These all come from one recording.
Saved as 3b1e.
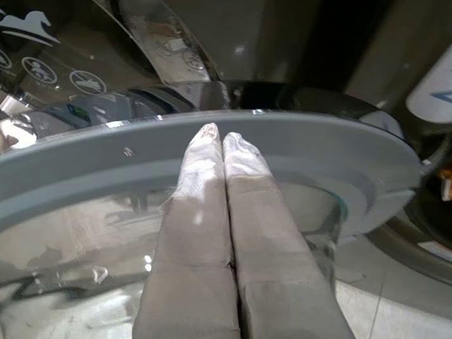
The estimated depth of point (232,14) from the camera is 33.7 cm.
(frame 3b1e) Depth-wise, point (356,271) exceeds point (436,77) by 58.0 cm.
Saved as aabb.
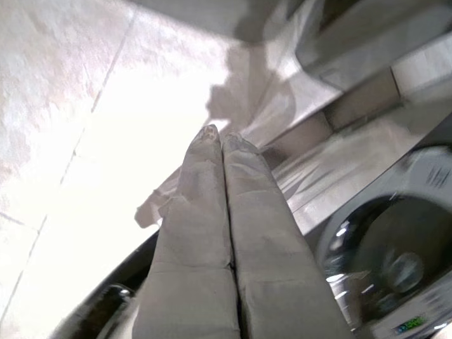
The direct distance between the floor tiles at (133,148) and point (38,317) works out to 48.3 cm.
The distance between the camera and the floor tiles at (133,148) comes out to 93.9 cm.
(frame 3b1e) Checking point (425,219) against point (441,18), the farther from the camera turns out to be point (425,219).
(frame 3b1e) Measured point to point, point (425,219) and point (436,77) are 44.2 cm apart.
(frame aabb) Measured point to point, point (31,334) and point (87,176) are 42.9 cm apart.
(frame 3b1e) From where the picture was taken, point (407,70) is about 32.0 cm away.
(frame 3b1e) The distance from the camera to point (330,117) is 25.7 cm.
